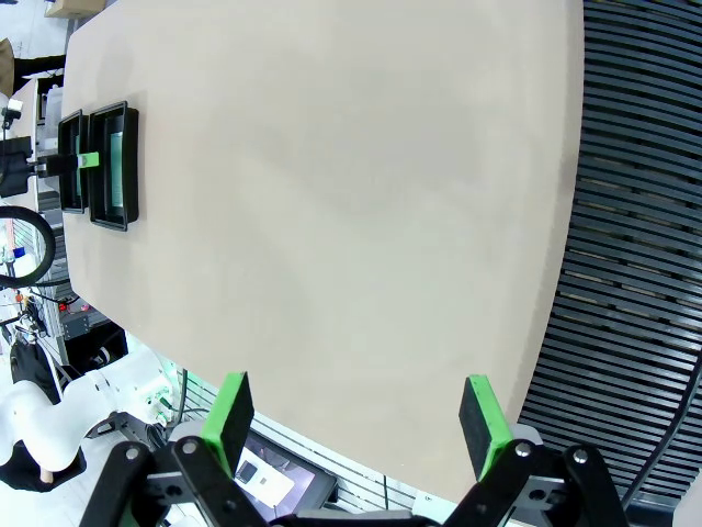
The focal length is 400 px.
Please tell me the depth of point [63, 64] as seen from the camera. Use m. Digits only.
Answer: 1.947
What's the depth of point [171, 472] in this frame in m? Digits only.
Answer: 0.086
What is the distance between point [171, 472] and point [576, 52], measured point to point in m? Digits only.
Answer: 0.320
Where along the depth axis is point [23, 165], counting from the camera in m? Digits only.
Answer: 0.419
